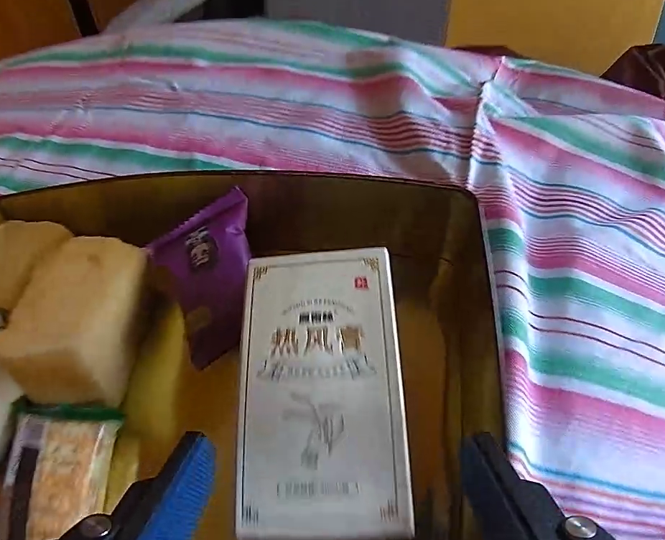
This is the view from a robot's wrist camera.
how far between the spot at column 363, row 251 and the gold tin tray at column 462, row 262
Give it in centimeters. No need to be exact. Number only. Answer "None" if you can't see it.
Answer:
5
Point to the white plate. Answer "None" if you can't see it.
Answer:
None
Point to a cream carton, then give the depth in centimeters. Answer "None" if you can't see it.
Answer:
column 325, row 391, 13 cm
